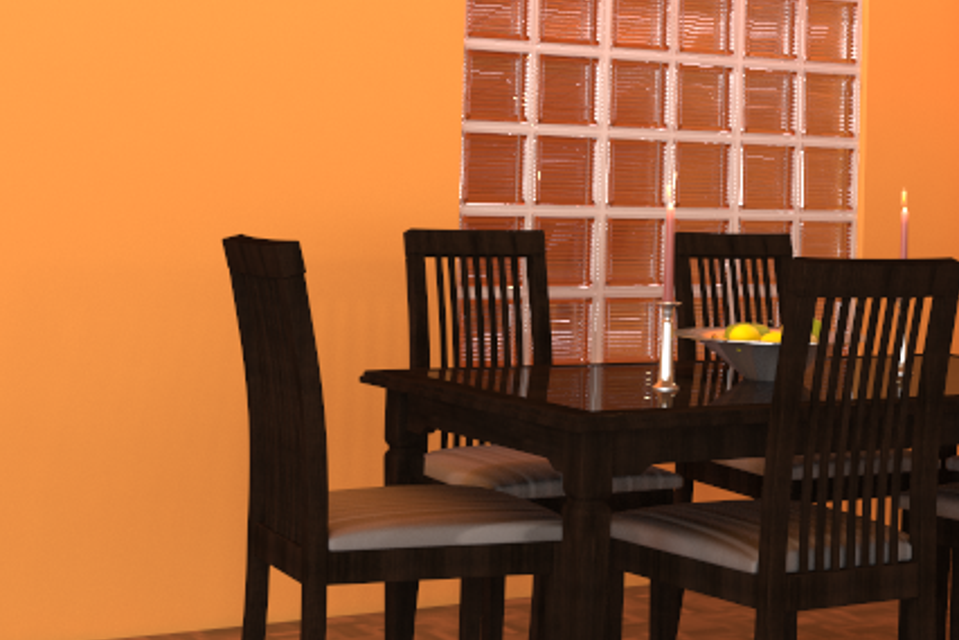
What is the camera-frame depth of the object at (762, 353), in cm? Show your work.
Opposite edges: (685, 336), (824, 335)
Physical span across the view ≈ 23.1 cm
Apparent span = √((824 − 685)² + (336 − 335)²) = 139 px
Focal length ≈ 2000 px
Distance = focal length × physical span ÷ apparent span = 2000 × 23.1 ÷ 139 = 332.4 cm
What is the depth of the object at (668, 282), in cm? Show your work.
Opposite edges: (668, 171), (666, 392)
Physical span across the view ≈ 34.2 cm
Apparent span = √((668 − 666)² + (392 − 171)²) = 221 px
Distance = focal length × physical span ÷ apparent span = 2000 × 34.2 ÷ 221 = 309.5 cm
